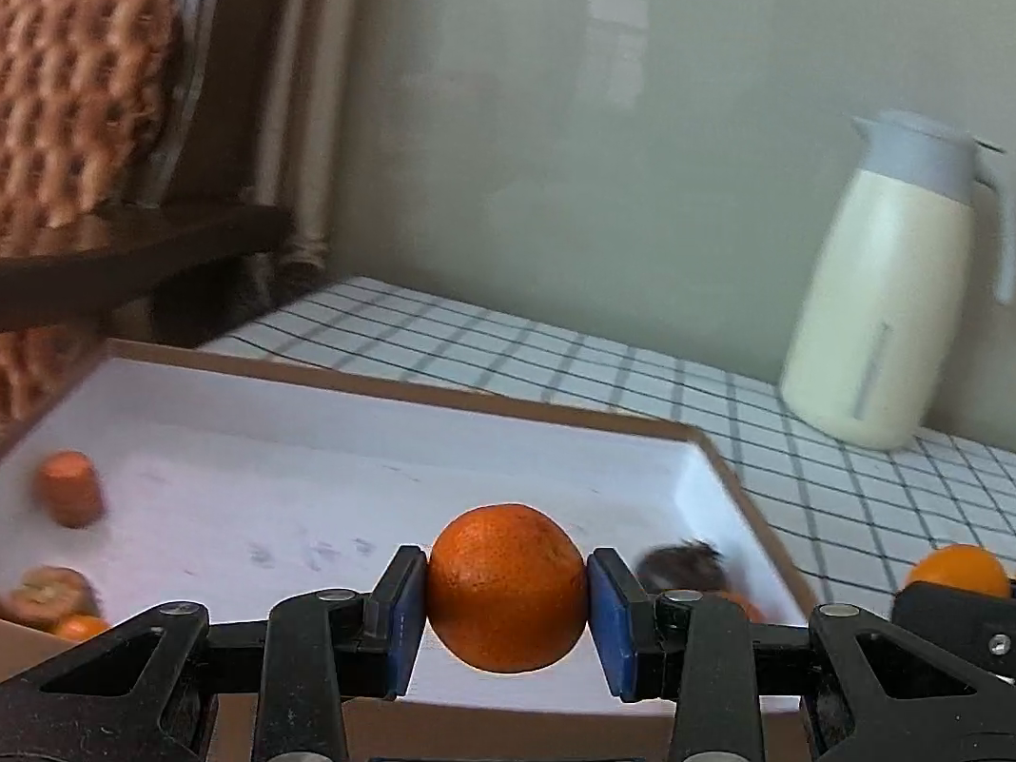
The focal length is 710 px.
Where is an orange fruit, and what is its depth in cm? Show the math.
Pixel: (506, 579)
Edges: (506, 504), (506, 672)
Apparent span = 672 − 504 = 168 px
Actual span ≈ 3.4 cm
Depth = focal length × actual span / apparent span = 710 × 3.4 / 168 = 14.4 cm
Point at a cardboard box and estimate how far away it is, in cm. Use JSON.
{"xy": [252, 485], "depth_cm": 32.9}
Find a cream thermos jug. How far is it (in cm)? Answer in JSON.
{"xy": [876, 326], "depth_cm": 50.1}
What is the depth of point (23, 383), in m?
0.561
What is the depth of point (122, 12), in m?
0.523
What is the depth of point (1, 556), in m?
0.225
